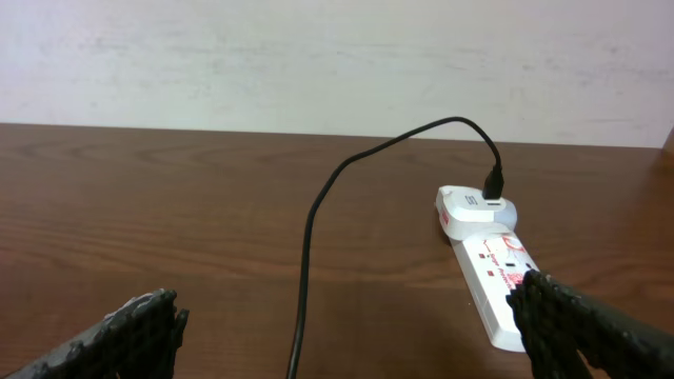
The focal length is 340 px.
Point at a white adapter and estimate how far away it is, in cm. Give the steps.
Location: (478, 220)
Edges: (464, 276), (525, 251)
Apparent size = sqrt((525 - 464)^2 + (276 - 251)^2) = 66 px
True size ≈ 6.6 cm
Depth = focal length * true size / apparent size = 340 * 6.6 / 66 = 34.0 cm
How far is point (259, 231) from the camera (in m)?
0.386
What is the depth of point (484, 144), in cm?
61.1
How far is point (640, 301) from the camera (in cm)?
31.0
